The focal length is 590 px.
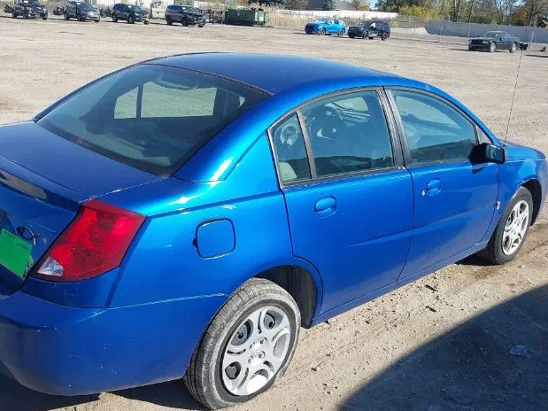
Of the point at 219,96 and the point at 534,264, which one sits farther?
the point at 534,264

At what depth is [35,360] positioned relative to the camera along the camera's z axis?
2.40m

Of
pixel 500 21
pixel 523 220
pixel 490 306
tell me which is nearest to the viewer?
pixel 490 306

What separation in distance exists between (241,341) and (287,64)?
1.77 meters

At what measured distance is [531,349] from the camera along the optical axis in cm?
384

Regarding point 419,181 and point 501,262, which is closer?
point 419,181

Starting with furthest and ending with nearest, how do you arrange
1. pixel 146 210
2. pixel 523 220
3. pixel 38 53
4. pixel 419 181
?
1. pixel 38 53
2. pixel 523 220
3. pixel 419 181
4. pixel 146 210

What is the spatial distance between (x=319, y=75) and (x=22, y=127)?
1748mm

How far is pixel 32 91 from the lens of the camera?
11419 mm

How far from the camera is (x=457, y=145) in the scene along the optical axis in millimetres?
4120

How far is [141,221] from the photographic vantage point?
244 centimetres

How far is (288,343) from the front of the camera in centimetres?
318

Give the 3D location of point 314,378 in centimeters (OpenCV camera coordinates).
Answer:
(23, 96, 335)

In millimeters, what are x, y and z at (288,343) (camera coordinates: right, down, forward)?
(74, 731, 3184)

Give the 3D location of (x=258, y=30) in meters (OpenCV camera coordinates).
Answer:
(-1.31, -14.30, 48.27)

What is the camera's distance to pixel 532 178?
496 centimetres

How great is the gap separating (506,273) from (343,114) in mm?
2346

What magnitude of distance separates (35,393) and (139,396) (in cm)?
52

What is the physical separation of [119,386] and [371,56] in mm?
26826

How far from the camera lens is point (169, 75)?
3562mm

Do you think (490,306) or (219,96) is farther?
(490,306)

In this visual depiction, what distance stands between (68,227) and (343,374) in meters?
1.81

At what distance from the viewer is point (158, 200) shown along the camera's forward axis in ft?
8.18
